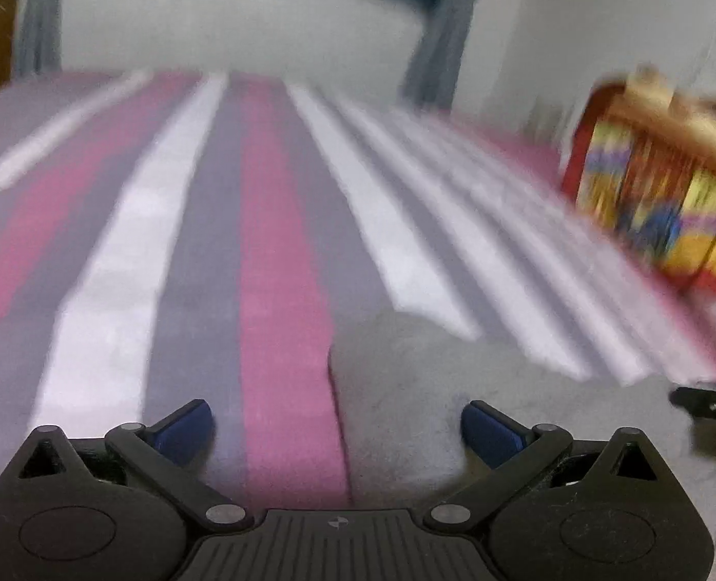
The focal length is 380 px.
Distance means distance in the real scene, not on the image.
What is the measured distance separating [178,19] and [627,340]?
5.861 ft

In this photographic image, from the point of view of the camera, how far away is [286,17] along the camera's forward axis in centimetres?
134.0

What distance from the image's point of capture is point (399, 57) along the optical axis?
5.298 ft

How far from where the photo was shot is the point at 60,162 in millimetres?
264

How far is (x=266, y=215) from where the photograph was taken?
27.0cm

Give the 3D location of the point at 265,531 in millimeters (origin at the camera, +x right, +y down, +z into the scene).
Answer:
(-15, 40, 54)

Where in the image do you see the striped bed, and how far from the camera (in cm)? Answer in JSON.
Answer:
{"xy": [276, 243], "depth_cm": 24.4}

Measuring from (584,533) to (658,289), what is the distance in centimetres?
61.8

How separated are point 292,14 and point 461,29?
31.68 inches

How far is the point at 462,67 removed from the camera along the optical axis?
1701mm

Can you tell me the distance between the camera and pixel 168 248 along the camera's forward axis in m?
0.211

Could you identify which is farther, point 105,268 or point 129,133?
point 129,133

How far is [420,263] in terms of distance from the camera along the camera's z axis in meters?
0.275

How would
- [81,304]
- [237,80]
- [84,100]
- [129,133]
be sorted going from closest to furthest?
[81,304]
[129,133]
[84,100]
[237,80]

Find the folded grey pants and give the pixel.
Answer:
(442, 392)

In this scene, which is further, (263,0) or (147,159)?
(263,0)

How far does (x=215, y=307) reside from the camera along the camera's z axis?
7.21 inches

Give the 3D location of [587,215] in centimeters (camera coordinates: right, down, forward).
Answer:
(44.3, -14.9, 63.4)

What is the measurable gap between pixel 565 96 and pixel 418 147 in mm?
1315
